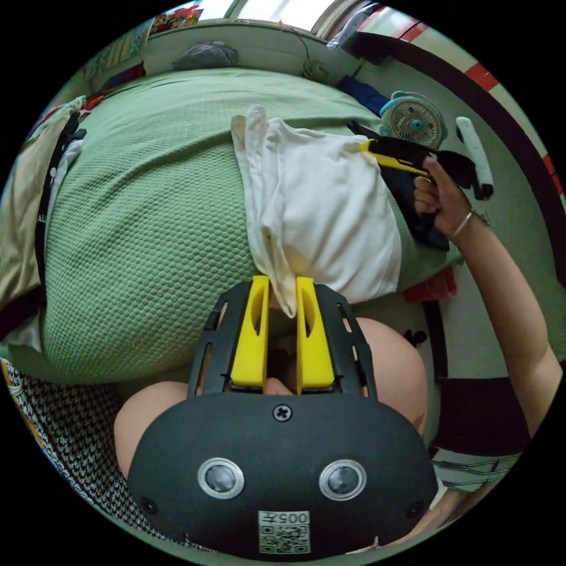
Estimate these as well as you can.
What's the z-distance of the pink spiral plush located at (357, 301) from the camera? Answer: I don't see a pink spiral plush.
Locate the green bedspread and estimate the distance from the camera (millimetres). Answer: (147, 224), 160 millimeters
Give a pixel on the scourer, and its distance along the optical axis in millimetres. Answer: There isn't a scourer in this view.
